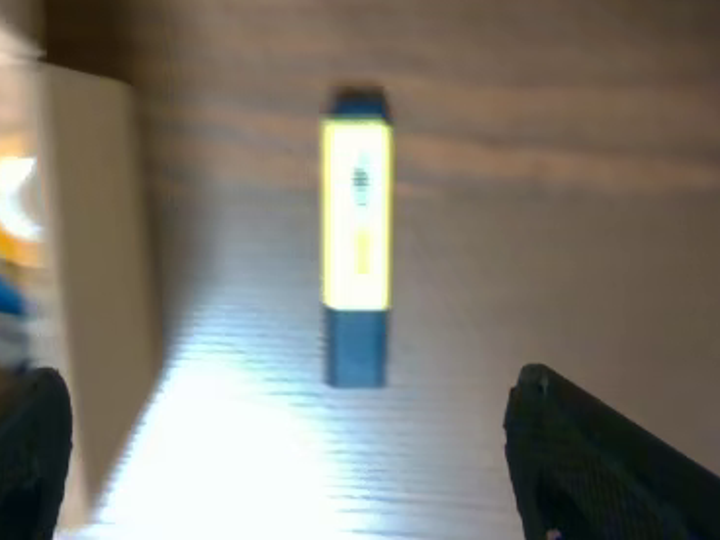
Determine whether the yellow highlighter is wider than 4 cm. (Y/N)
N.
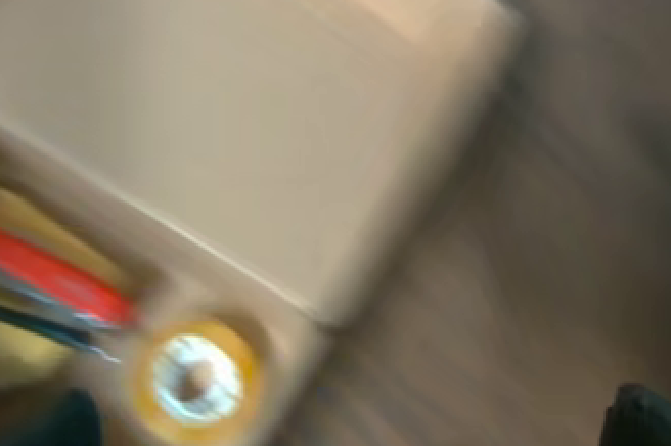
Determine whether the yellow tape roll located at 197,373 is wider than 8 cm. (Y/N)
N.
